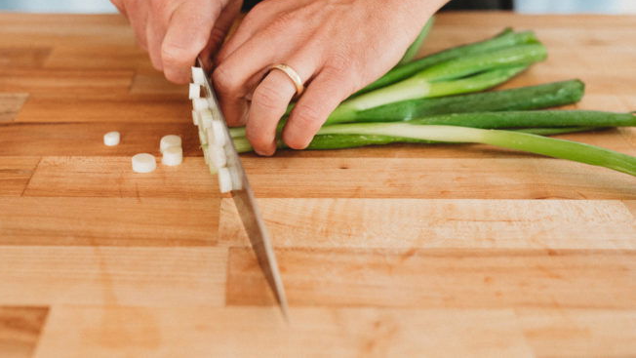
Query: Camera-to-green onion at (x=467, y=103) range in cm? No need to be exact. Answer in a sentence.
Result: In camera coordinates, the green onion at (x=467, y=103) has a depth of 67cm.
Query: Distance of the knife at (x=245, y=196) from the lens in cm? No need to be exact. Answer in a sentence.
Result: The knife at (x=245, y=196) has a depth from the camera of 55cm.
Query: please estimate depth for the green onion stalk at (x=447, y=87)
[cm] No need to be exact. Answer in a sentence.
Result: The z-distance from the camera to the green onion stalk at (x=447, y=87) is 68cm.
